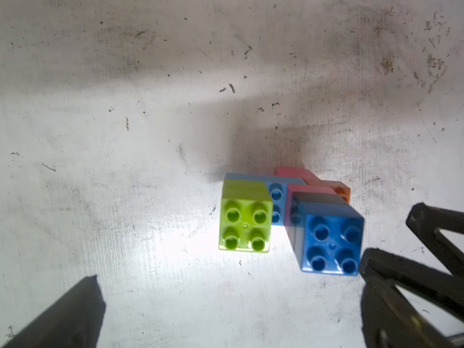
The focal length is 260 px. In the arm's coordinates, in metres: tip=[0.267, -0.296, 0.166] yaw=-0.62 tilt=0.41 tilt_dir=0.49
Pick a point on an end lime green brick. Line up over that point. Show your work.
End lime green brick: pixel (246, 200)
Where the gripper would land: (200, 184)
Error right in the image ≈ 0.026 m
Error up in the image ≈ 0.006 m, ignoring height (the point only appears below the landing spot because of the viewpoint)
Image right, in the arm's axes = (cos(yaw), sin(yaw)) = (cos(-0.62), sin(-0.62)) = (0.814, -0.581)
Image up, in the arm's axes = (-sin(yaw), cos(yaw)) = (0.581, 0.814)
Move = error right × image right + error up × image up = 0.026 × (0.814, -0.581) + 0.006 × (0.581, 0.814) = (0.025, -0.010) m
Goal = tip + move = (0.267, -0.296) + (0.025, -0.010) = (0.292, -0.306) m
Length of the move = √(0.025² + (-0.010)²) = 0.027 m
Lined up already (within 0.02 m)? 0.027 ≥ 0.02, so no
